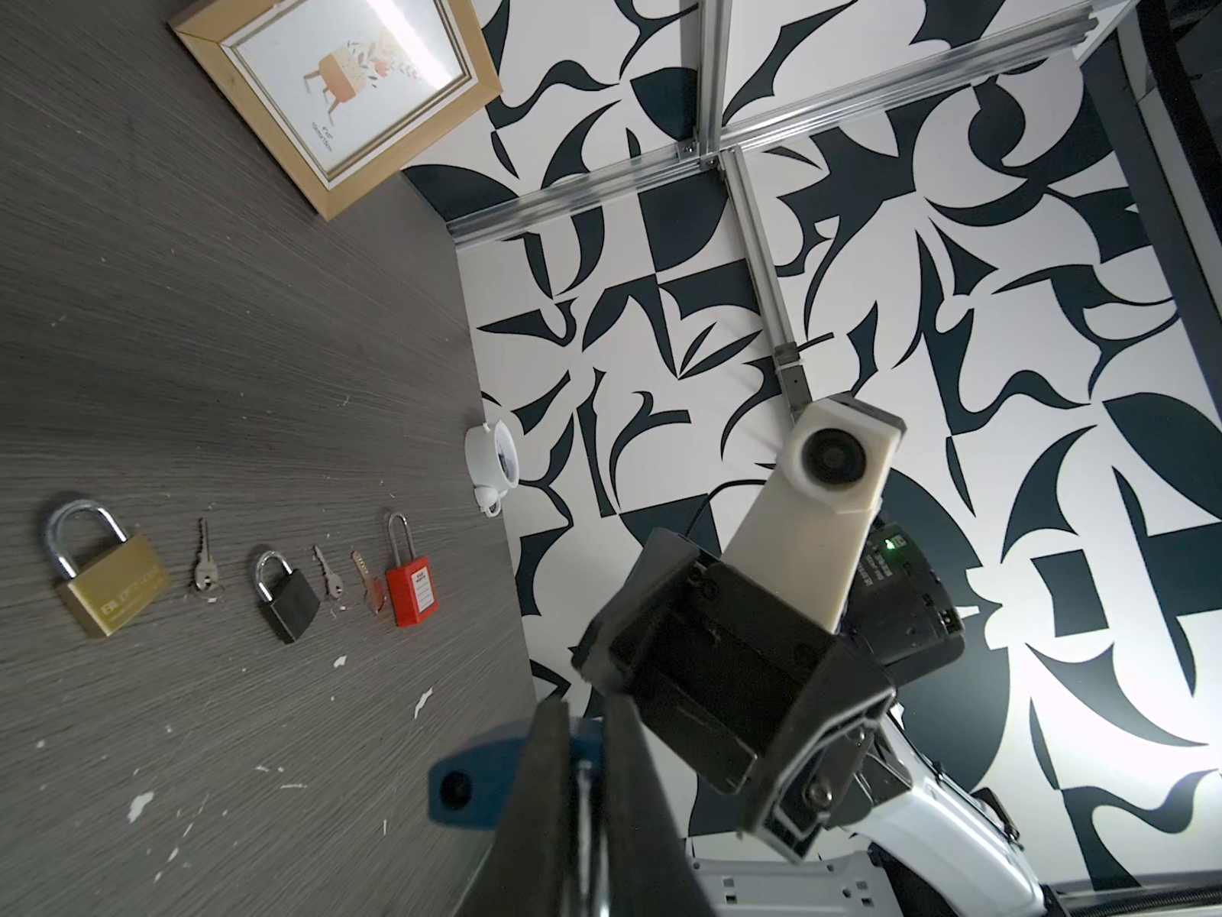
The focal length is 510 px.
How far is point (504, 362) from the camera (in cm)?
82.8
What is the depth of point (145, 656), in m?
0.235
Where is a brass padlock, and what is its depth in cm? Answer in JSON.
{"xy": [106, 594], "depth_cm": 21.7}
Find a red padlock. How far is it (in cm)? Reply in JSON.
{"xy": [412, 590], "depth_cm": 42.4}
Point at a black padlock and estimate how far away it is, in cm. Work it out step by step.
Location: (295, 600)
Edges: (259, 556), (306, 628)
Span in pixels = √((306 - 259)² + (628 - 556)²) = 86 px
Physical span ≈ 5.0 cm
Depth = focal length · physical span / span in pixels = 510 · 5.0 / 86 = 29.7 cm
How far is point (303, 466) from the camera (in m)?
0.360
